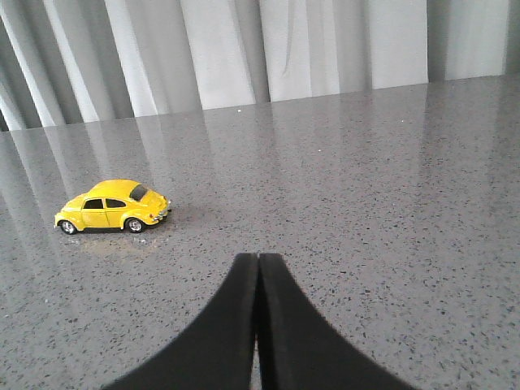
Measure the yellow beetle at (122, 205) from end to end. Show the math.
Actual size ≈ 9.8 cm
Edges: (64, 207), (169, 205)
Size in pixels = √((169 − 64)² + (207 − 205)²) = 105 px
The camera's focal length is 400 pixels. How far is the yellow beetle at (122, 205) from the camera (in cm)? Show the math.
Distance = focal length × actual size ÷ size in pixels = 400 × 9.8 ÷ 105 = 37.3 cm
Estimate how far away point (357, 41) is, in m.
0.658
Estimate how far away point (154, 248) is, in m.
0.335
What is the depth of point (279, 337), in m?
0.073
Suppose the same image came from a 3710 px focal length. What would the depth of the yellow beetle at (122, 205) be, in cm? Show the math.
Distance = focal length × actual size ÷ size in pixels = 3710 × 9.8 ÷ 105 = 346.3 cm
